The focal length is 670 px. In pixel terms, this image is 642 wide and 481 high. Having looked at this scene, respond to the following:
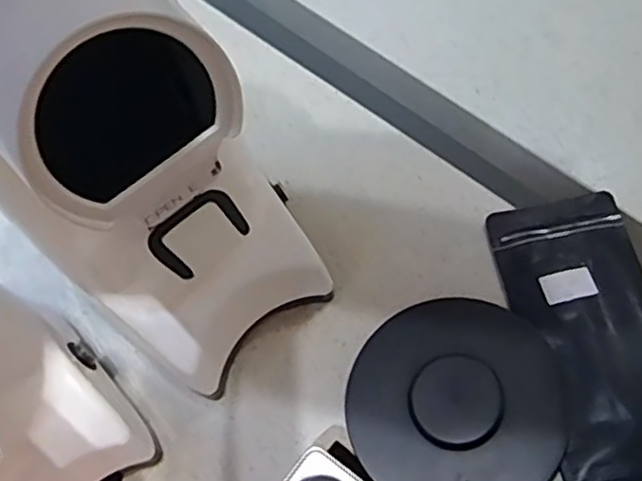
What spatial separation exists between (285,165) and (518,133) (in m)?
0.256

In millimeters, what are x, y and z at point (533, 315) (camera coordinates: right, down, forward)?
(201, 71, 623)

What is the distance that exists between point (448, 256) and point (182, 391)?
29.1cm

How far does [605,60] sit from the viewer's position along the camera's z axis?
29.41 inches

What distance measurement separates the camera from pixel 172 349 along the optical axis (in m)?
0.596

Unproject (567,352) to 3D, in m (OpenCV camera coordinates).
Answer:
(0.226, 0.103, 0.601)

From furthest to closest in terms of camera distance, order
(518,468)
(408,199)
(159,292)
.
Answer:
(408,199) → (159,292) → (518,468)

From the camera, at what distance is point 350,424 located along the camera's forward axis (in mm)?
610

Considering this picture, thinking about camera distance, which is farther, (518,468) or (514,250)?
(514,250)

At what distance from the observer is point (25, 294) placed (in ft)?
2.324

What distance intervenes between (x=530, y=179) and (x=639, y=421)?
29.5cm

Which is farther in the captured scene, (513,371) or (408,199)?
(408,199)

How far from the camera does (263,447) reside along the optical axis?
616 millimetres

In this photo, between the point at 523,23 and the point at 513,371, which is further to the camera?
the point at 523,23

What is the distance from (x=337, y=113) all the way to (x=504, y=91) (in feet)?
0.620

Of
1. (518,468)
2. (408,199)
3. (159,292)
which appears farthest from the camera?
(408,199)

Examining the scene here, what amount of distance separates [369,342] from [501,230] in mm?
176

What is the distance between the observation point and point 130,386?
2.139ft

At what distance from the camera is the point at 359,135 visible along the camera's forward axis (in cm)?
74.0

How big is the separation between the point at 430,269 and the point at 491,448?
185mm

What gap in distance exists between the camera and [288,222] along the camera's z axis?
0.644 metres

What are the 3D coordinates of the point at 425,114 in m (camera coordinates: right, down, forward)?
(0.127, -0.154, 0.811)

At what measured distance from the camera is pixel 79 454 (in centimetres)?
56.4
